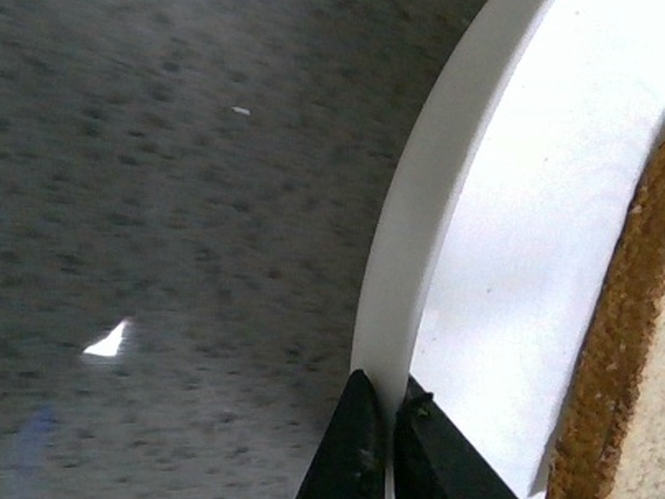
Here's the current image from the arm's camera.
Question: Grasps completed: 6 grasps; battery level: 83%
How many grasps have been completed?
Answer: 6 grasps

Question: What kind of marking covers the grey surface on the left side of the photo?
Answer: Dark speckles

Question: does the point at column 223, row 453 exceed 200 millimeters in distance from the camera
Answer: no

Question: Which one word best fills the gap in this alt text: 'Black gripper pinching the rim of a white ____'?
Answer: Plate

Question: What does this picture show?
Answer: A black gripper holds the rim of a white plate with a brown-crusted, bread-like item on it, over a dark grey speckled surface.

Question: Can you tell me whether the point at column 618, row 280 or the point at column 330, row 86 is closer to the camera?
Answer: the point at column 330, row 86

